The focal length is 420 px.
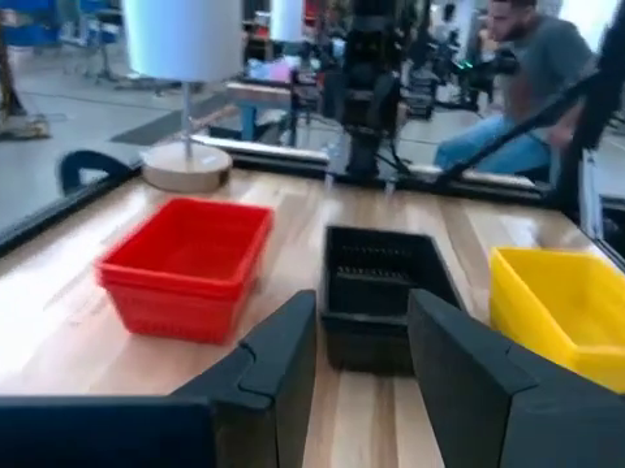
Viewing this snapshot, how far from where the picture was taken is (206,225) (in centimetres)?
48.1

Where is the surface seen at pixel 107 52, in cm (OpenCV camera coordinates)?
(-237.4, -210.8, 497.6)

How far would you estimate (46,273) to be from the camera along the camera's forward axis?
0.451m

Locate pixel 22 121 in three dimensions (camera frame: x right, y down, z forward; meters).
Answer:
(-2.357, -0.918, 3.513)

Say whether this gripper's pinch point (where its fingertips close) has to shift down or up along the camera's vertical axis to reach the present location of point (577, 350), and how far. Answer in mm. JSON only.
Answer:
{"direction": "down", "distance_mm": 63}

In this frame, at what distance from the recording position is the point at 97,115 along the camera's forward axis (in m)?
3.927

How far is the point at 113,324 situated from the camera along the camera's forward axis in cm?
38.6

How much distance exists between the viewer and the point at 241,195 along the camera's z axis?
0.693m

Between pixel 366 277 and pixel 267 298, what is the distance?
0.119 metres

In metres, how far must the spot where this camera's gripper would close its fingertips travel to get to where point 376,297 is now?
0.354

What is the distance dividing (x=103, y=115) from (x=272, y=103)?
2.655m

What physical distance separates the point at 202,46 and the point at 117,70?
5257 millimetres

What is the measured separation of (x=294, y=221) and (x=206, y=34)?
0.284 m

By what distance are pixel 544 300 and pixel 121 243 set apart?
426 mm

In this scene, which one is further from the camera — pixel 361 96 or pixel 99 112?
pixel 99 112

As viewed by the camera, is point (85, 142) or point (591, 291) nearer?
point (591, 291)

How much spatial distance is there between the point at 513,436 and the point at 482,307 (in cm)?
43.2

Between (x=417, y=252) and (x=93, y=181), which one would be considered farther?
(x=93, y=181)

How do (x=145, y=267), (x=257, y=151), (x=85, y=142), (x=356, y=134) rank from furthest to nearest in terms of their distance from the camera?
(x=85, y=142) > (x=257, y=151) > (x=356, y=134) > (x=145, y=267)

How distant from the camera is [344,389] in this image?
33.6 cm

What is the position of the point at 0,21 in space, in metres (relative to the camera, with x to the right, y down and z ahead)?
(-2.659, -1.818, 3.698)

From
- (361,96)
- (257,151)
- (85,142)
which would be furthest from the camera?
(85,142)

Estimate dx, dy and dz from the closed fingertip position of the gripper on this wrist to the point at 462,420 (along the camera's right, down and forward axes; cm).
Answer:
(1.2, 1.3, -3.6)

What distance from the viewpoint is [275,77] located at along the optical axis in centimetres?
213.4

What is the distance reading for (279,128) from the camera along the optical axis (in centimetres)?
303.7

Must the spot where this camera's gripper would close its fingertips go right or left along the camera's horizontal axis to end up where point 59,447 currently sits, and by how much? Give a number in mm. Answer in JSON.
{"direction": "left", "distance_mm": 37}

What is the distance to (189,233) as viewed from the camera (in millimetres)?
486
